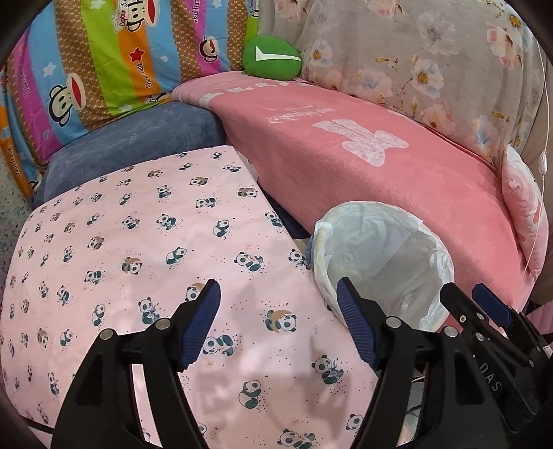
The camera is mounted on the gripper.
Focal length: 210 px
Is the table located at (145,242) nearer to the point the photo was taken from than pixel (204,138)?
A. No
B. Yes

B.

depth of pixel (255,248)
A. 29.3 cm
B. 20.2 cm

A.

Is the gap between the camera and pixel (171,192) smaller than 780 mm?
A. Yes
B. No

A.

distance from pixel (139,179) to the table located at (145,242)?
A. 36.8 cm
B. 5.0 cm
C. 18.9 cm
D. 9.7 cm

C.

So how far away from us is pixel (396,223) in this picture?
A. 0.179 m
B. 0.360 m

B.

